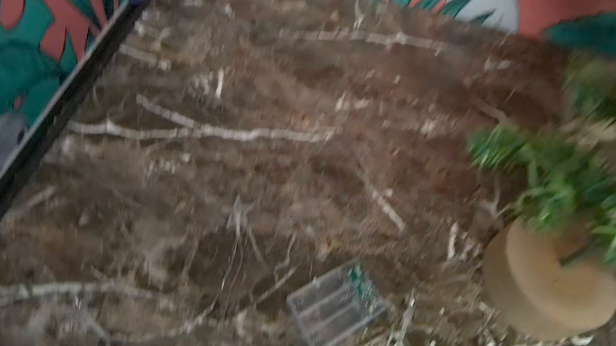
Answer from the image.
In camera coordinates, the box at pixel x=337, y=307 has a depth of 0.351 meters.
The span of the box at pixel x=337, y=307 from edge to edge is 0.079 meters.
